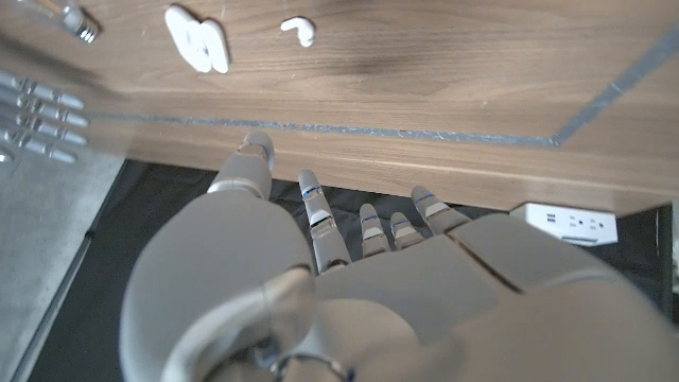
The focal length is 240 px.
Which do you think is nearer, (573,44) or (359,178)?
(573,44)

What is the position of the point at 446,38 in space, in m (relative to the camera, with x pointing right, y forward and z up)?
(0.098, 0.207, 0.128)

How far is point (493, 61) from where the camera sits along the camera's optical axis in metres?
0.22

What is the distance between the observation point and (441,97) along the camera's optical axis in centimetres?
26.8

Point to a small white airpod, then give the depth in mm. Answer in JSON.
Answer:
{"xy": [299, 30], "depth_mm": 224}

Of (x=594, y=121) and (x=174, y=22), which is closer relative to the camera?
(x=174, y=22)

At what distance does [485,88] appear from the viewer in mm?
245

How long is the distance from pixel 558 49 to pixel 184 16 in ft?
1.10

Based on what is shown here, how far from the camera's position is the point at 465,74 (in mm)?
236

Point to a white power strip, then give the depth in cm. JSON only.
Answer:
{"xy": [561, 221], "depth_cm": 45.0}

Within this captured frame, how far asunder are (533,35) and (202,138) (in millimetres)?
566

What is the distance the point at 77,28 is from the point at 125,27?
0.146 feet

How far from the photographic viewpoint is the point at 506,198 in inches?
18.74

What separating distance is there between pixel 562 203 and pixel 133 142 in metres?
1.03

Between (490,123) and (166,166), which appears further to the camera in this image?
(166,166)

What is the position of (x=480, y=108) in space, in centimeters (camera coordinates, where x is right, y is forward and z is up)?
(16.8, 27.2, 9.4)

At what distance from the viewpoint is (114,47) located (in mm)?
307

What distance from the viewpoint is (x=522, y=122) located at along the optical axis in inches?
10.94

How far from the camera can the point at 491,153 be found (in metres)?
0.34
